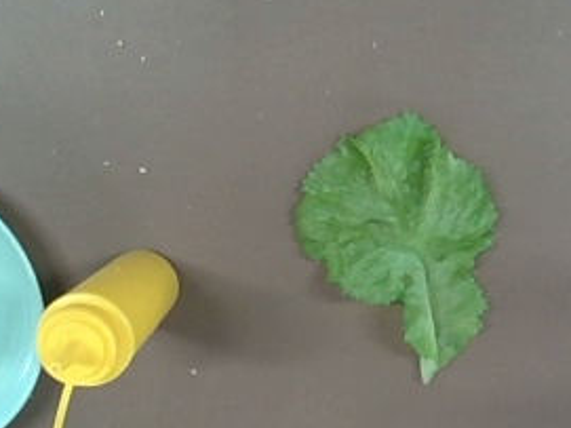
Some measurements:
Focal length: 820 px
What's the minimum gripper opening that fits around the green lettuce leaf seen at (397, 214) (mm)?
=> 143 millimeters
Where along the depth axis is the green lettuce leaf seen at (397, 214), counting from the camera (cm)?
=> 51.5 centimeters
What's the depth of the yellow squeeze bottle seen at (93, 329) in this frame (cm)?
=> 38.3 centimeters
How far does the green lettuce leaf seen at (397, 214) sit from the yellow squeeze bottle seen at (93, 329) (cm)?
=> 21.3 centimeters
